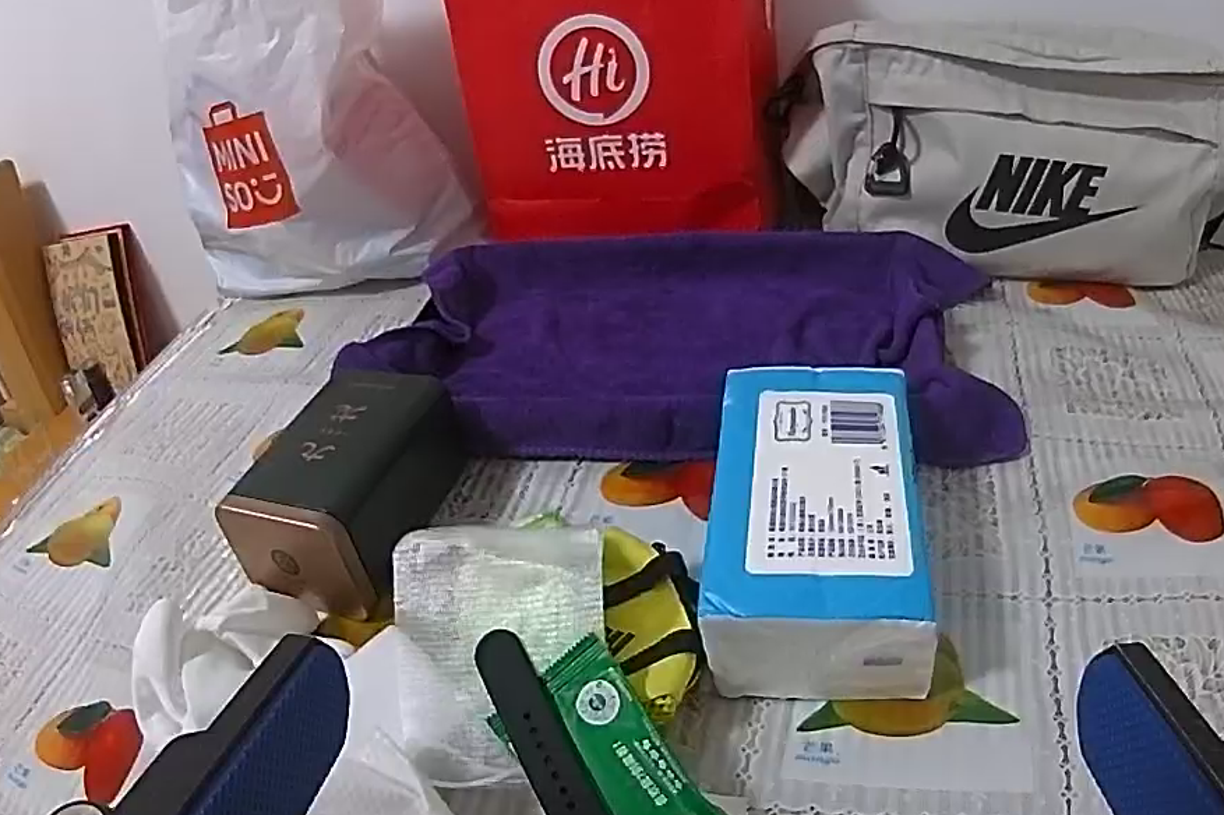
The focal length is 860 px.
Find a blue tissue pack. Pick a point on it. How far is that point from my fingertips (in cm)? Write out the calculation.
Where the fingertips would meet: at (722, 634), depth ≈ 12.9 cm
Blue tissue pack: at (817, 597), depth ≈ 30.8 cm
Ahead = object depth - fingertip depth = 30.8 - 12.9 = 17.9 cm
Right of the fingertips ≈ 3.6 cm
Down from the fingertips ≈ 3.7 cm
Distance = √(ahead² + right² + down²) = √(17.9² + 3.6² + 3.7²) = 18.6 cm
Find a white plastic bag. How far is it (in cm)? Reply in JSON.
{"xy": [313, 169], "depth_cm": 57.4}
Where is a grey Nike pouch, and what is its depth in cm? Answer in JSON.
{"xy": [1033, 151], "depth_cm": 55.0}
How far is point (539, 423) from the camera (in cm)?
45.6
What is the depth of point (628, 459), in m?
0.464
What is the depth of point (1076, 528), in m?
0.395
